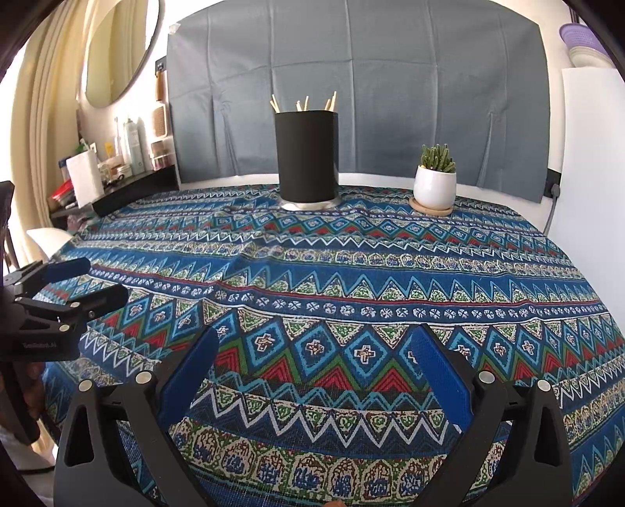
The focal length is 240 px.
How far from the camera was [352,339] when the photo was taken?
0.166m

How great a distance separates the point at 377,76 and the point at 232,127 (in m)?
0.413

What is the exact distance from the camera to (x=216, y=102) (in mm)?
548

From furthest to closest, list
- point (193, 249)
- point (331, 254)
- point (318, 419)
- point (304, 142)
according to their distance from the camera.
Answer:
1. point (304, 142)
2. point (193, 249)
3. point (331, 254)
4. point (318, 419)

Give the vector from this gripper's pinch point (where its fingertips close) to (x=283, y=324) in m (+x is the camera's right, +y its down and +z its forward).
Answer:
(-0.023, 0.014, 0.052)

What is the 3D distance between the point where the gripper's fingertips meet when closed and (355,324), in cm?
6.1

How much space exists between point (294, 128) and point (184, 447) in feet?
1.286

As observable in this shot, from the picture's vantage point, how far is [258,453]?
9.5 cm

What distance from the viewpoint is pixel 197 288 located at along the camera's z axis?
0.221 m

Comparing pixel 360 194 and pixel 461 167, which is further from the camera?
pixel 461 167

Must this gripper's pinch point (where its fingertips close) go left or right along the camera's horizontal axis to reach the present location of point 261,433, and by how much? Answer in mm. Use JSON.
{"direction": "left", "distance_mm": 29}

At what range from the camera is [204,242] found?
0.987 feet

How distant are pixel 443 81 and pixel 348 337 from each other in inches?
24.32

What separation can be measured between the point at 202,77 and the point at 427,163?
662mm

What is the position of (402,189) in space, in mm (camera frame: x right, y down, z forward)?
(194, -152, 479)

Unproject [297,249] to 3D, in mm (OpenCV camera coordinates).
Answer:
(-17, -12, 278)

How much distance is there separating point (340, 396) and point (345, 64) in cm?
64.0

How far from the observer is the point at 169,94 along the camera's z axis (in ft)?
1.790

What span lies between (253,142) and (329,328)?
23.25 inches

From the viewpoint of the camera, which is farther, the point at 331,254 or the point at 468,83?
the point at 468,83

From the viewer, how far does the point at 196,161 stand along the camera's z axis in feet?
2.171

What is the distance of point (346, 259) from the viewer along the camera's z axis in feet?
0.841

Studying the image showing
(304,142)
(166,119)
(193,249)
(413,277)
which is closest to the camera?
(413,277)

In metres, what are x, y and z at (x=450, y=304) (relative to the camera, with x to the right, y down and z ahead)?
(0.124, 0.040, 0.187)

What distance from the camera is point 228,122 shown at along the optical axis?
576 millimetres

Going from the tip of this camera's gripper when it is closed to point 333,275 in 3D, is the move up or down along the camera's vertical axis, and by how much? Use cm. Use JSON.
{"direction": "up", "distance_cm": 2.1}

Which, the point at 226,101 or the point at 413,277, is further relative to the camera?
the point at 226,101
